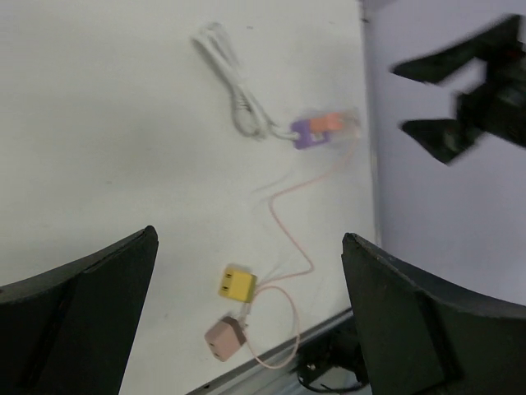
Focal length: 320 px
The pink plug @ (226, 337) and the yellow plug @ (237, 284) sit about 72 millimetres from each other.
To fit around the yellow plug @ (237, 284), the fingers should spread 50 millimetres.
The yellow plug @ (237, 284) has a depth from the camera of 455 millimetres.
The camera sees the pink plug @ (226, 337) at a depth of 437 millimetres.
